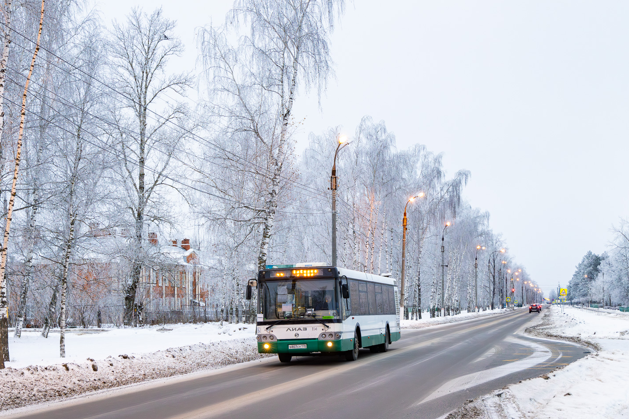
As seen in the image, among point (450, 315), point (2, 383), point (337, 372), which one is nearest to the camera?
point (2, 383)

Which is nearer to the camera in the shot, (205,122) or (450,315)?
(205,122)

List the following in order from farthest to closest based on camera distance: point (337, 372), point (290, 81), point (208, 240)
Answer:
1. point (208, 240)
2. point (290, 81)
3. point (337, 372)

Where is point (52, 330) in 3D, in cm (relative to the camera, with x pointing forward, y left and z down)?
(3294, 1424, 656)

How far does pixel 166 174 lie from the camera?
32.2 m

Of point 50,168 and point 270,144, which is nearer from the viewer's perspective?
point 50,168

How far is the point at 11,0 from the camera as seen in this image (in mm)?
16362

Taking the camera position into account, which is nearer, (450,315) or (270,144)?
(270,144)

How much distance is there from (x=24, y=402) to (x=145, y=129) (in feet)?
77.6

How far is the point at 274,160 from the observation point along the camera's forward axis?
93.6 ft

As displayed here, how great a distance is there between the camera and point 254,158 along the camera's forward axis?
110ft

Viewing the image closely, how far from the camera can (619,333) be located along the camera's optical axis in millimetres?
28791

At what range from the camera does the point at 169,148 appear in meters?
32.1

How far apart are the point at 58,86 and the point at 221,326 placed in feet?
52.5

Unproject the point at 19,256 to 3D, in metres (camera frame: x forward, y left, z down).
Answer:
(23.81, 11.59, 1.86)

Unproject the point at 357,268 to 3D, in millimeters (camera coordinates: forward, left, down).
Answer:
(46841, -3326, 4565)

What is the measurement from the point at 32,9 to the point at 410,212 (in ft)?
143

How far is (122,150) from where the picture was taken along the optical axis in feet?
96.9

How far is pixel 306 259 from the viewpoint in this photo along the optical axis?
59713 millimetres

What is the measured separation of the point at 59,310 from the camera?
32.8 meters

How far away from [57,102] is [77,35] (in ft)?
9.90

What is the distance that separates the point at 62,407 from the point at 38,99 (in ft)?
52.4

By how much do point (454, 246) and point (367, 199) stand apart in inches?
1257
